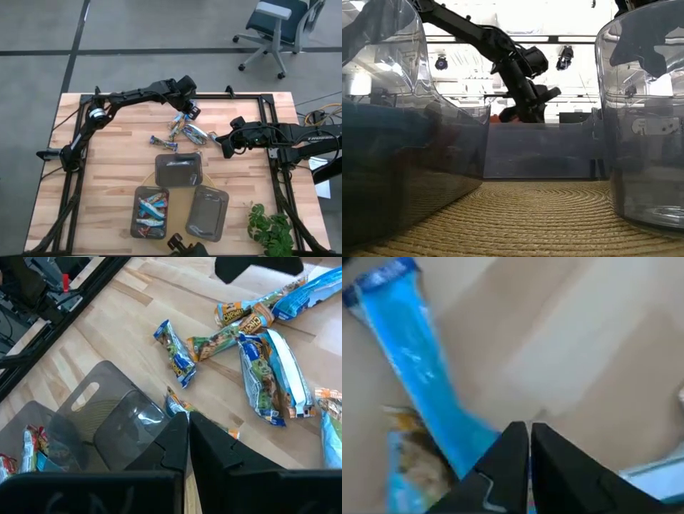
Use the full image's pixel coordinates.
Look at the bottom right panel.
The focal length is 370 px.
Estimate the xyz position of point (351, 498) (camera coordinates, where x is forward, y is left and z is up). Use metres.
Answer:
(0.170, 0.077, -0.054)

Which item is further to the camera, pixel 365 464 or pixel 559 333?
pixel 559 333

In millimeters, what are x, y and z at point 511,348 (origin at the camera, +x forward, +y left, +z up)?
(198, 1, 20)

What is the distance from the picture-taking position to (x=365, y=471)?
0.173 meters

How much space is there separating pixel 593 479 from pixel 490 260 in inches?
6.26

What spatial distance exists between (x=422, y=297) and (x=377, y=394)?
0.053 metres

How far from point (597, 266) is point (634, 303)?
32 millimetres

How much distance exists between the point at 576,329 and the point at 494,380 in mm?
57

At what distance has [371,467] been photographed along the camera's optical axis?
6.85 inches

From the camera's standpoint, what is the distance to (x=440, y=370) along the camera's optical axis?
16.1cm

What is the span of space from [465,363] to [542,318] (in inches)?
2.01

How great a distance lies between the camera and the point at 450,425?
0.156m

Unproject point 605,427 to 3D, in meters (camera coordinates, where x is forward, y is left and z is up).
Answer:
(0.207, -0.052, -0.023)

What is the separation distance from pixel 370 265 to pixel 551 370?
4.36 inches

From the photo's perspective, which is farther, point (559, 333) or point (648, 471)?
point (559, 333)

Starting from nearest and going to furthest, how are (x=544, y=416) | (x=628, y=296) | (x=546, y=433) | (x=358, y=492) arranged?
(x=546, y=433)
(x=358, y=492)
(x=544, y=416)
(x=628, y=296)

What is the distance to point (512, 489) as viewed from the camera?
0.067 meters

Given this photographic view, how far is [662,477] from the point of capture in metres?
0.178

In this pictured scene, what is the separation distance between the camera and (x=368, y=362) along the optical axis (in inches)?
7.03

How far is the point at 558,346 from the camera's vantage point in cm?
20.5

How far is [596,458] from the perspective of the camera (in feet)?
0.670

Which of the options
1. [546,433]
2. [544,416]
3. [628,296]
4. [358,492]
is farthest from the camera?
[628,296]

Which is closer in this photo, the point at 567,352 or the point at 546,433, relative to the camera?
the point at 546,433
